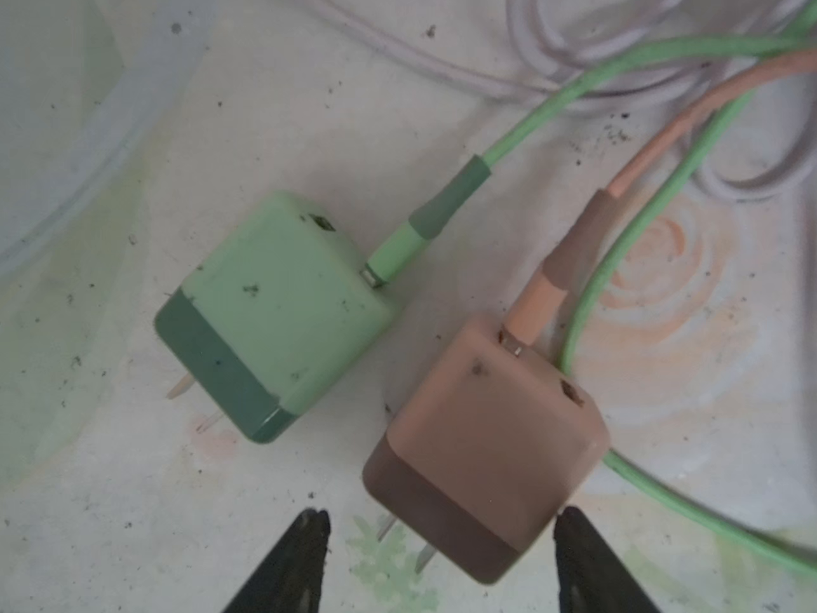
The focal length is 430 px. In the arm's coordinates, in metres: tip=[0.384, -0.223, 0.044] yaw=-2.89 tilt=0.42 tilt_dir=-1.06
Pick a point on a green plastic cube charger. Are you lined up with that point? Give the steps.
Green plastic cube charger: pixel (277, 314)
Where the gripper would land: (440, 527)
Error right in the picture ≈ -0.038 m
Error up in the picture ≈ 0.046 m
Picture right, in the arm's axes = (cos(yaw), sin(yaw)) = (cos(-2.89), sin(-2.89)) = (-0.969, -0.249)
Picture up, in the arm's axes = (-sin(yaw), cos(yaw)) = (0.249, -0.969)
Move = error right · picture right + error up · picture up = -0.038 · (-0.969, -0.249) + 0.046 · (0.249, -0.969) = (0.048, -0.035) m
New position = tip + move = (0.384, -0.223) + (0.048, -0.035) = (0.432, -0.258) m
Distance to move = √(0.048² + (-0.035)²) = 0.059 m
Lined up (within 0.02 m)? 0.059 ≥ 0.02, so no
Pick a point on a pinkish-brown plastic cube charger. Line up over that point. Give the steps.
Pinkish-brown plastic cube charger: pixel (486, 447)
Where the gripper would land: (440, 527)
Error right in the picture ≈ 0.011 m
Error up in the picture ≈ 0.019 m
Picture right, in the arm's axes = (cos(yaw), sin(yaw)) = (cos(-2.89), sin(-2.89)) = (-0.969, -0.249)
Picture up, in the arm's axes = (-sin(yaw), cos(yaw)) = (0.249, -0.969)
Move = error right · picture right + error up · picture up = 0.011 · (-0.969, -0.249) + 0.019 · (0.249, -0.969) = (-0.006, -0.021) m
New position = tip + move = (0.384, -0.223) + (-0.006, -0.021) = (0.378, -0.244) m
Distance to move = √((-0.006)² + (-0.021)²) = 0.022 m
Lined up already (within 0.02 m)? 0.022 ≥ 0.02, so no
